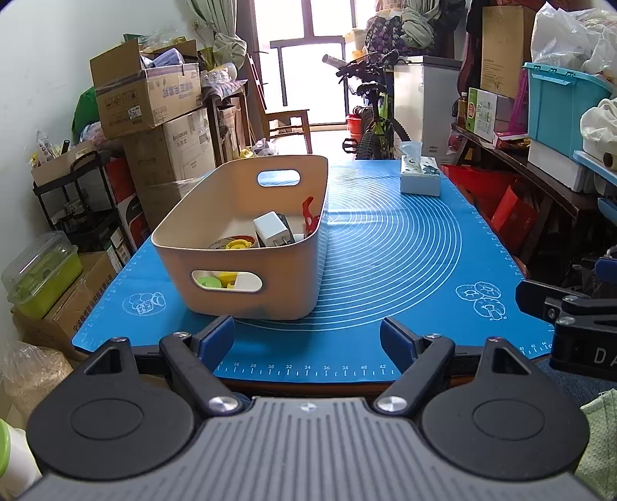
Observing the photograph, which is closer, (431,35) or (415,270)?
(415,270)

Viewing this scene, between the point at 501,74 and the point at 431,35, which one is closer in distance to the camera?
the point at 501,74

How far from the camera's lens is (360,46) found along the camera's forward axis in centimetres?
219.8

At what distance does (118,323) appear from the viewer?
1.109 ft

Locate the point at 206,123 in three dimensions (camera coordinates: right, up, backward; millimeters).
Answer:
(-508, 636, -1254)

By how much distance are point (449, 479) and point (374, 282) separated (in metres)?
0.350

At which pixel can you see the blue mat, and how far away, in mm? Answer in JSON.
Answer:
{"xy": [405, 246], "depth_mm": 440}

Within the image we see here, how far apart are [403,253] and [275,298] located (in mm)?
226

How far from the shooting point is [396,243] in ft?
1.477

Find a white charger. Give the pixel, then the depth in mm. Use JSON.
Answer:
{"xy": [271, 230], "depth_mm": 377}

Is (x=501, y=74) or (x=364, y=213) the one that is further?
(x=501, y=74)

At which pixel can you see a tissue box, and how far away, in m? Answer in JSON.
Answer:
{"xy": [420, 175], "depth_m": 0.565}

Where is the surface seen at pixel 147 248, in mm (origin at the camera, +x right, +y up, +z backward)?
(-315, 7, -497)

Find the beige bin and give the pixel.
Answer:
(247, 235)

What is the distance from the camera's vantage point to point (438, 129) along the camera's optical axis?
142.3cm

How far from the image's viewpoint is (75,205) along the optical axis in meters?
0.951

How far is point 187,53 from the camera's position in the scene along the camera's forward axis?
103.9cm

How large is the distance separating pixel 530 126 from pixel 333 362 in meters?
0.978

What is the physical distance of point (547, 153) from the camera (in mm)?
650

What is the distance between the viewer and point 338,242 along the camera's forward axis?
1.529 ft

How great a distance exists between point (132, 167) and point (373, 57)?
1417mm
